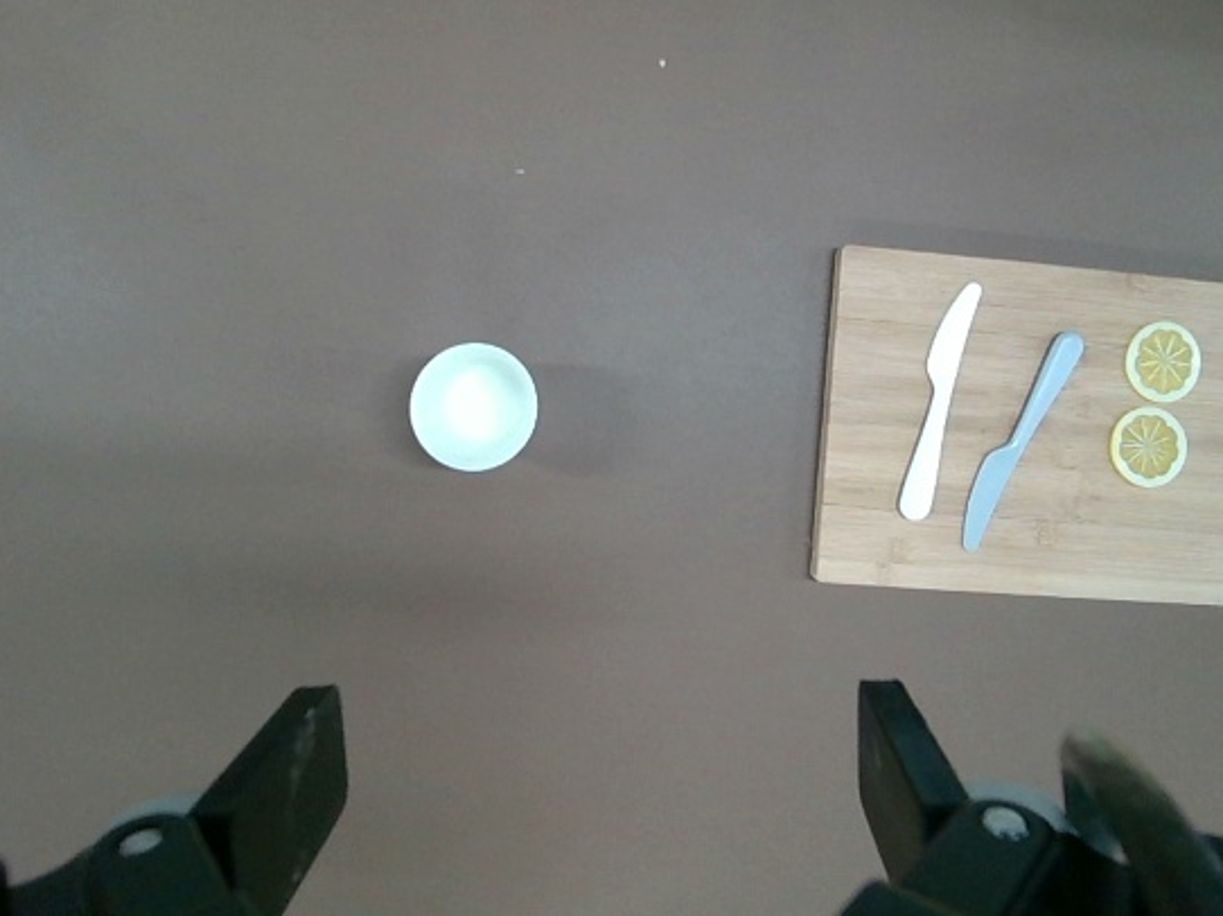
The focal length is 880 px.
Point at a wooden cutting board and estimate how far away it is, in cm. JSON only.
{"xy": [1036, 425], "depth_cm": 62.9}
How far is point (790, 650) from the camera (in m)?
0.620
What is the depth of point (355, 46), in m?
0.600
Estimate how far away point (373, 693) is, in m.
0.594
